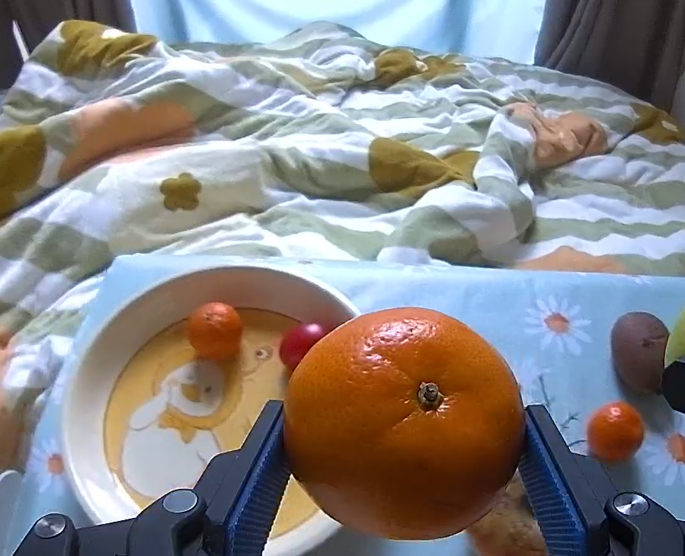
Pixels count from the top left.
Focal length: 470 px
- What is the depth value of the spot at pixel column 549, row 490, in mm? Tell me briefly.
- Around 82 millimetres.
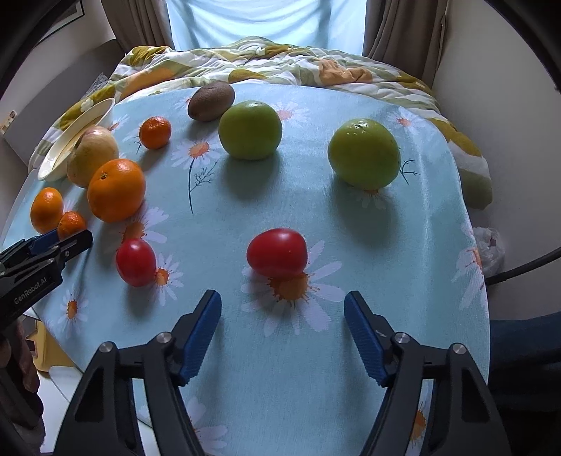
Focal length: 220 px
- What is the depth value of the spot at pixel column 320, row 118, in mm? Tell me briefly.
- Around 207 millimetres.
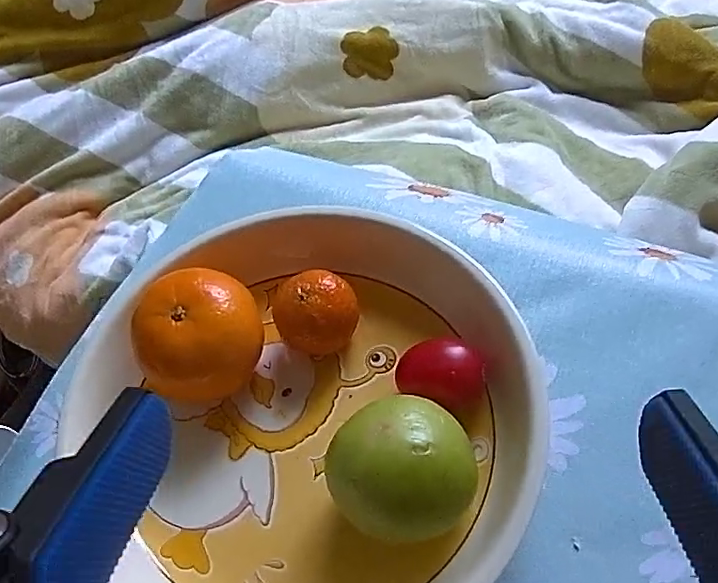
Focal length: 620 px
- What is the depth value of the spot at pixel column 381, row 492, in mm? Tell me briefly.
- Around 193 millimetres.
